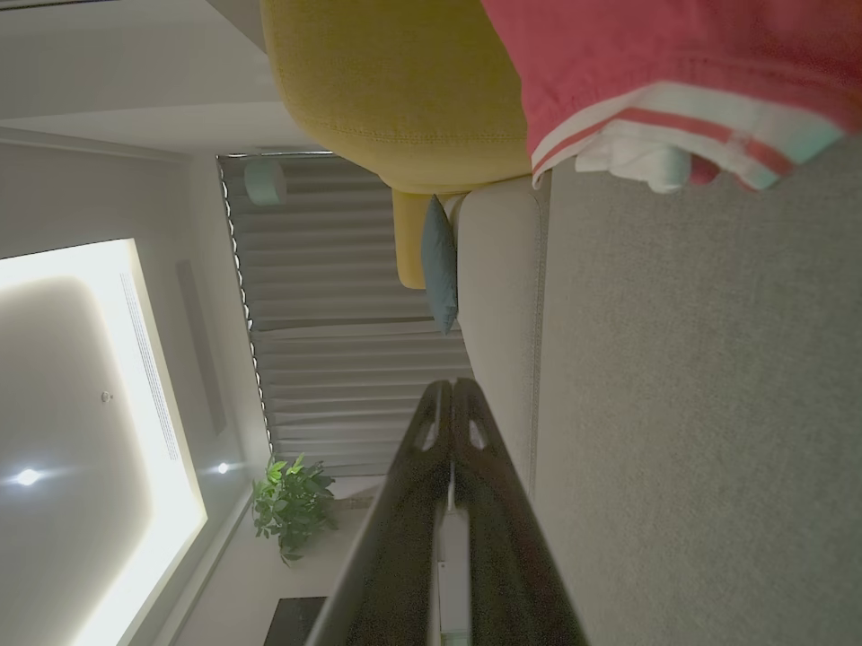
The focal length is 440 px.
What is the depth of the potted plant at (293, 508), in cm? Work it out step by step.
Actual span ≈ 73.0 cm
Opposite edges: (290, 467), (297, 559)
Apparent span = √((297 - 290)² + (559 - 467)²) = 92 px
Distance from the camera = focal length × actual span / apparent span = 440 × 73.0 / 92 = 349.1 cm
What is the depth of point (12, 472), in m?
2.115
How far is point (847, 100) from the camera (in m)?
0.078
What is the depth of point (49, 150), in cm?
219.6
